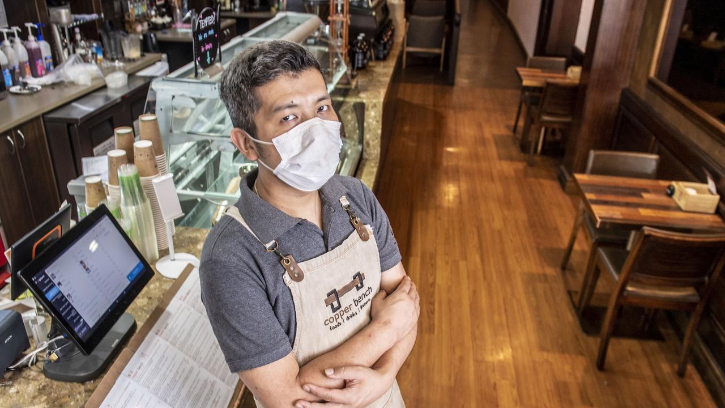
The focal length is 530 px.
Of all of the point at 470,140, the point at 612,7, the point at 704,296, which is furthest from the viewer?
the point at 470,140

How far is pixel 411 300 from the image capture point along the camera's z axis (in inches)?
53.7

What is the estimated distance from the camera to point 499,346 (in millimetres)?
3016

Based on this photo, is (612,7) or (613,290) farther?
(612,7)

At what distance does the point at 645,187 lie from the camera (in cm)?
322

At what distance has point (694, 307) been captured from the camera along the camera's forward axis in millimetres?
2723

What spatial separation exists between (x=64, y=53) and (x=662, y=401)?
5.09 meters

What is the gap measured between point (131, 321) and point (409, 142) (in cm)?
458

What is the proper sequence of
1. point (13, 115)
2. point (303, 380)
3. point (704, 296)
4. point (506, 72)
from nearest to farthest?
point (303, 380) < point (704, 296) < point (13, 115) < point (506, 72)

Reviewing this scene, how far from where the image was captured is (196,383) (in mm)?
1440

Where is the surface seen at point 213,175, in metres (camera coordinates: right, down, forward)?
(-0.68, -0.13, 2.40)

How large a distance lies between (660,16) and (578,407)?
3035mm

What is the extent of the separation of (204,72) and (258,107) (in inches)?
48.1

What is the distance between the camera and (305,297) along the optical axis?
1.18m

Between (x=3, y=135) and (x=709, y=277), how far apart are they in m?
4.18

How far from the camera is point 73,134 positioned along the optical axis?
148 inches

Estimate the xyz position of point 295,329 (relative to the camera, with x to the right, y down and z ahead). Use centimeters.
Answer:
(-15, 28, 119)

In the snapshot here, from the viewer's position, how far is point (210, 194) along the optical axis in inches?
85.3

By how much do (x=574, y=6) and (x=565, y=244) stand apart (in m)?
4.66

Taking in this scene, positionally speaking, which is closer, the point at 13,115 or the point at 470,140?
the point at 13,115

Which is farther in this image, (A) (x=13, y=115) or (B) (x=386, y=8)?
(B) (x=386, y=8)

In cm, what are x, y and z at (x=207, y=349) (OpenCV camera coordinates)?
(-46, 43, 154)

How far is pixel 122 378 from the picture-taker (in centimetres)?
129
